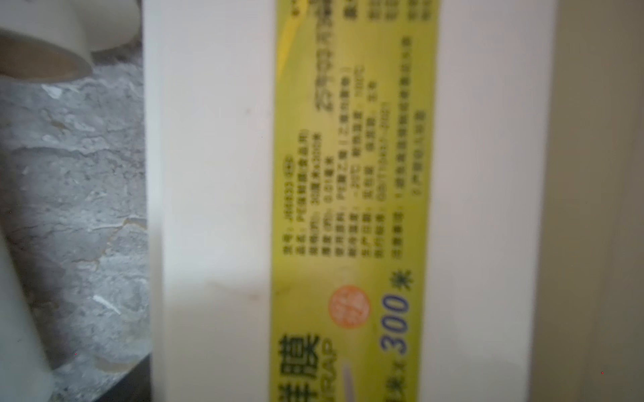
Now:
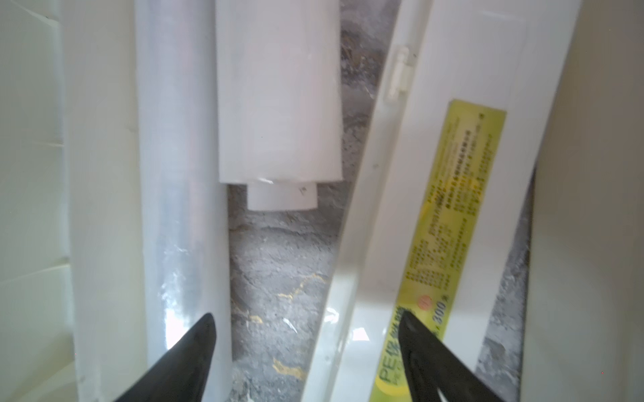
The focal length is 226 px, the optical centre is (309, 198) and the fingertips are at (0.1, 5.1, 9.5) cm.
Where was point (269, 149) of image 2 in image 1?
out of view
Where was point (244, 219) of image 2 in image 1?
out of view
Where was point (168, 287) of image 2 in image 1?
out of view
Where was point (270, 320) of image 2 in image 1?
[72, 302]
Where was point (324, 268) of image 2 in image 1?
[141, 208]
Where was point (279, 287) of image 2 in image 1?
[73, 249]
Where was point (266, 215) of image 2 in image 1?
[13, 126]
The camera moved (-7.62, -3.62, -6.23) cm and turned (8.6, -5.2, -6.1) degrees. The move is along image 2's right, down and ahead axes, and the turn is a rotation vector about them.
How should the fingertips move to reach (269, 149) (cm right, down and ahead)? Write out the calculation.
In image 1: out of view, so can't triangulate
Depth ≈ 11.3 cm
Right of the camera ≈ -2.0 cm
Down from the camera ≈ -2.3 cm
From the fingertips = (right, down, depth) - fingertips = (-2.0, -2.3, 11.3) - (0.1, 5.1, 9.5) = (-2.1, -7.4, 1.8) cm
Between the fingers? no
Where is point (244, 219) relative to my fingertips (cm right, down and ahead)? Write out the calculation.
In image 1: out of view, so can't triangulate
Depth ≈ 16.9 cm
Right of the camera = (x - centre x) * depth / focal length = (244 - 309) * 16.9 / 226 = -4.9 cm
Down from the camera = (y - centre y) * depth / focal length = (219 - 198) * 16.9 / 226 = 1.6 cm
From the fingertips = (right, down, depth) - fingertips = (-4.9, 1.6, 16.9) - (0.1, 5.1, 9.5) = (-5.0, -3.5, 7.4) cm
Between the fingers? no
